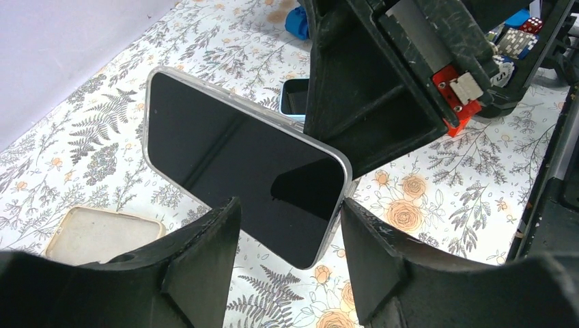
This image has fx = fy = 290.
The approach depth from the fingertips to the blue toy near (296, 20) is about 42.6 centimetres.
In the gripper's forward direction, the gap from the tips to the phone near (224, 147) measures 3.6 centimetres.
Compared with the jaws, the phone near (224, 147) is off to the left.
Centering the tool tip on the blue toy near (296, 20) calls for a sideways translation of 1.1 centimetres to the right.
